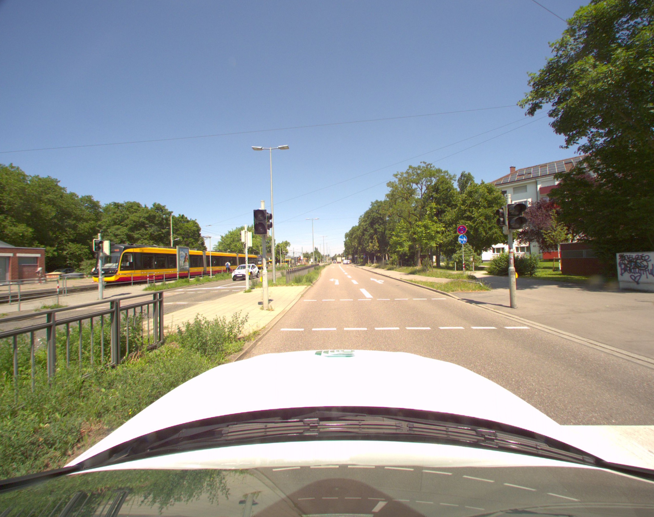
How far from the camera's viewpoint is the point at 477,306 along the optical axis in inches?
306

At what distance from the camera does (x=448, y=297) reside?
9.54 meters

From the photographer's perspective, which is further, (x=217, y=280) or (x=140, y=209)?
(x=140, y=209)

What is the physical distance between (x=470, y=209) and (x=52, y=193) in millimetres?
88052

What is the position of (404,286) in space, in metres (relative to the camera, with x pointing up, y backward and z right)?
(-1.64, -13.94, 4.17)

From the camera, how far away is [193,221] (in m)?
73.3

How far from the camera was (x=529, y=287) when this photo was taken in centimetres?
1072

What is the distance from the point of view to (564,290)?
939cm

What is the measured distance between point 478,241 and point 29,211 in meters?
75.1

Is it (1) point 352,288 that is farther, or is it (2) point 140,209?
(2) point 140,209

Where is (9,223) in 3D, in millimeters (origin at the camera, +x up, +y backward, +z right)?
(5841, -42816, -56415)

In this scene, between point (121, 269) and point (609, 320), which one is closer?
point (609, 320)

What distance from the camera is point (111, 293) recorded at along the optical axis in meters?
14.0

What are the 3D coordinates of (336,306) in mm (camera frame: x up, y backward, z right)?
(-1626, -8159, 181)

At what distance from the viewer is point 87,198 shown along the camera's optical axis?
6368cm

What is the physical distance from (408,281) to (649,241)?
10.1 meters

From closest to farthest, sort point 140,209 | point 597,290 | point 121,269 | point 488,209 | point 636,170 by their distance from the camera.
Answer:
point 597,290 → point 636,170 → point 121,269 → point 488,209 → point 140,209

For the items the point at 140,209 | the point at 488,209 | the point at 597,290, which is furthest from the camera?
the point at 140,209

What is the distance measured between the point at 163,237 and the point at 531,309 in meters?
64.9

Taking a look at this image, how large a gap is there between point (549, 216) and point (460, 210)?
9.32m

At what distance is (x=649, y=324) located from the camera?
5005 mm

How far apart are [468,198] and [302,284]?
80.2ft

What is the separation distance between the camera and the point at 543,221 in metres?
25.4
